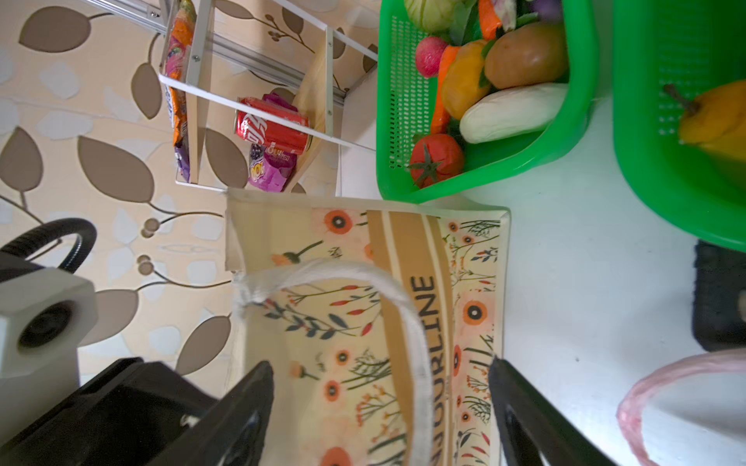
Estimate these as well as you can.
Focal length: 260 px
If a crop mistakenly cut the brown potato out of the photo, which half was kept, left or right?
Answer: Left
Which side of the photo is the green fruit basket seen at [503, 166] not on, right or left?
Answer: Left
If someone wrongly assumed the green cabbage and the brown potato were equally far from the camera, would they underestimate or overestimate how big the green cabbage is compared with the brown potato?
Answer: Underestimate
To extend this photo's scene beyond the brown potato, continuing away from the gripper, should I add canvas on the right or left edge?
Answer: Right
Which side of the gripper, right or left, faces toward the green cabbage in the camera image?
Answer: Right
